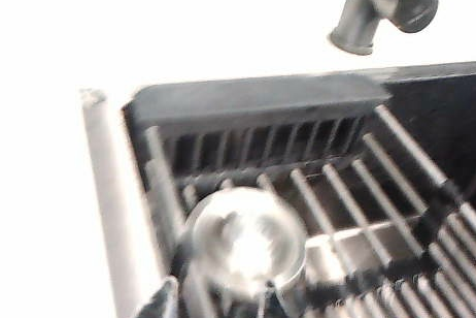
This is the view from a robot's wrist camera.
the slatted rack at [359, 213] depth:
378 millimeters.
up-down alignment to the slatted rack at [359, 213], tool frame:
Down by 176 millimeters.
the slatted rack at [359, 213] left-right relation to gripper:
Right.
